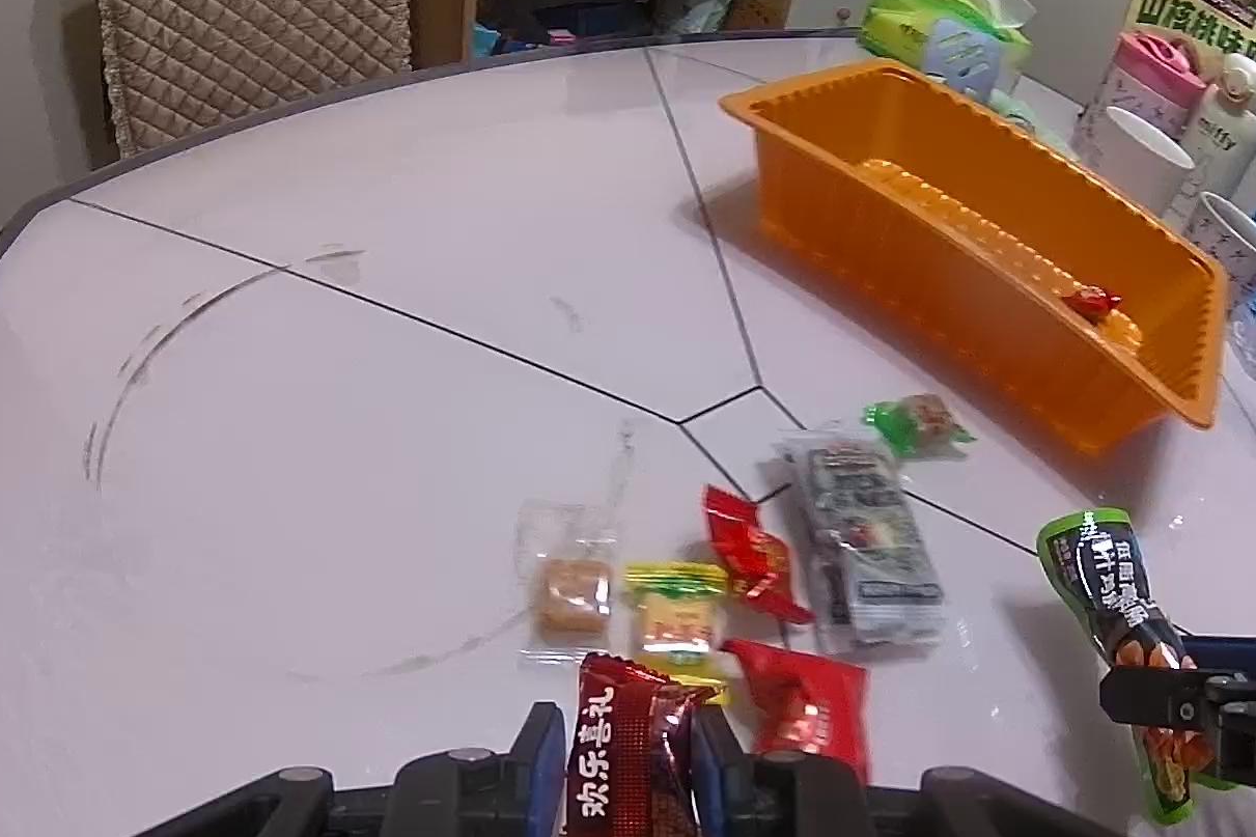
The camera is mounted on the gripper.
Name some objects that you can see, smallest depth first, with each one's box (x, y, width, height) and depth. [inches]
red candy wrapper: [721, 639, 148, 145]; 8.0 in
yellow candy packet: [622, 562, 107, 110]; 9.4 in
red candy wrapper: [703, 485, 111, 139]; 9.4 in
gray snack packet: [779, 430, 164, 222]; 9.5 in
green wrapped candy: [864, 393, 111, 66]; 11.7 in
red candy wrapper: [1062, 286, 61, 39]; 15.0 in
orange plastic basket: [721, 60, 506, 393]; 16.8 in
white cup: [1078, 107, 116, 109]; 17.3 in

